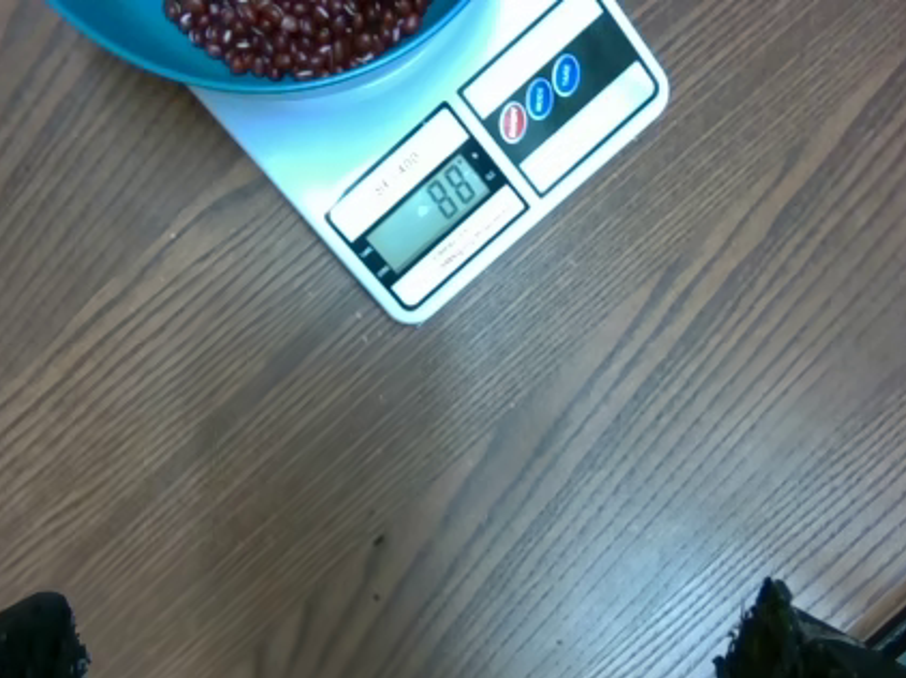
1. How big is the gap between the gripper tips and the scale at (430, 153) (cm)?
22.8
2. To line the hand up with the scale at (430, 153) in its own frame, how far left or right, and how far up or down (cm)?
0.4 to the right; 3.3 up
